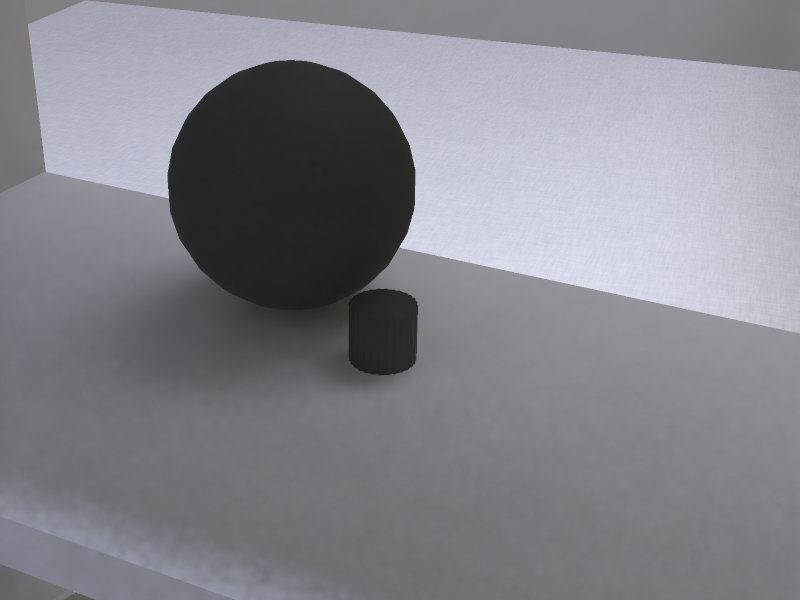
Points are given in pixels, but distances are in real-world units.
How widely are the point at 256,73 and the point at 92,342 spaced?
0.08m

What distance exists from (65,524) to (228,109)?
11.1 cm

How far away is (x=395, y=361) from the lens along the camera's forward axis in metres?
0.31

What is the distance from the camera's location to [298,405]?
294mm

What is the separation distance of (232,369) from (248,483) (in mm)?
50

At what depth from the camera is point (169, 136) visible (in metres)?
1.16

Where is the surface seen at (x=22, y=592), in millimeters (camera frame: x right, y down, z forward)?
(-145, 112, 468)

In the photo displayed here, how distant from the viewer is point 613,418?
0.29 meters

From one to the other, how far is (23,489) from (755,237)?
2.627 feet

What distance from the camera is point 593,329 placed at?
1.086 ft

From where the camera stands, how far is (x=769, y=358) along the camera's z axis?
1.044ft

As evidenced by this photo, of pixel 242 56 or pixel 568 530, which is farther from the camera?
pixel 242 56

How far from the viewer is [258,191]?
297mm

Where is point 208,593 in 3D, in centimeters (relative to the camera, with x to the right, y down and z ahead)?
(-3.7, 5.6, 23.4)

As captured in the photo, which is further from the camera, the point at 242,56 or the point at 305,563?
the point at 242,56

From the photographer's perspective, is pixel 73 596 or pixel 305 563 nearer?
pixel 305 563

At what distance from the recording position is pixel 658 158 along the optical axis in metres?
1.13
